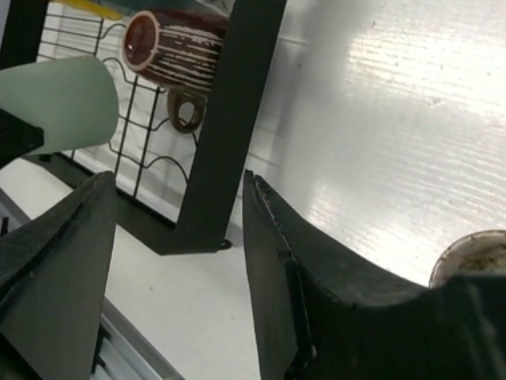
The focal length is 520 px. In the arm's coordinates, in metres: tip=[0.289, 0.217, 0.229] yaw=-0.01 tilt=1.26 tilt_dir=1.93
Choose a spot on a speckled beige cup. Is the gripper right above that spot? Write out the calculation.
Speckled beige cup: pixel (494, 250)
Where the gripper would land: (481, 209)
Offset right in the image ~ 0.009 m
Offset up in the image ~ -0.022 m
Image right, in the arm's axes = (cos(yaw), sin(yaw)) = (cos(-0.01), sin(-0.01)) = (1.000, -0.010)
Image up, in the arm's axes = (-sin(yaw), cos(yaw)) = (0.010, 1.000)
Move = offset right * image right + offset up * image up = 0.009 * (1.000, -0.010) + (-0.022) * (0.010, 1.000) = (0.009, -0.022) m
New position = tip + move = (0.289, 0.217) + (0.009, -0.022) = (0.298, 0.195) m
Length of the move = sqrt(0.009**2 + (-0.022)**2) = 0.024 m
Lined up (within 0.02 m)? 0.024 >= 0.02, so no
